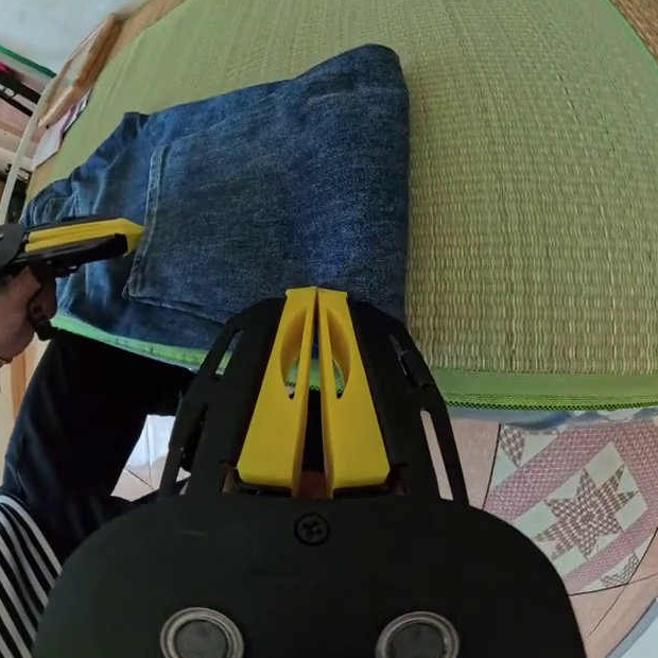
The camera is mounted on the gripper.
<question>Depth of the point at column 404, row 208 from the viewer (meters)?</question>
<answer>0.255 m</answer>
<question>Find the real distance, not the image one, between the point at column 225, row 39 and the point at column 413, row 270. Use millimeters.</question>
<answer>651 mm</answer>
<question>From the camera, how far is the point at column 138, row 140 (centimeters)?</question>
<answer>43.5 cm</answer>
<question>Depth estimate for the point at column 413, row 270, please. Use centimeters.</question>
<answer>26.7 cm</answer>
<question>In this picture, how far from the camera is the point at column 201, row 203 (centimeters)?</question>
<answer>32.4 cm</answer>
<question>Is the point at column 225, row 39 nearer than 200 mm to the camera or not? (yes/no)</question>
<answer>no</answer>
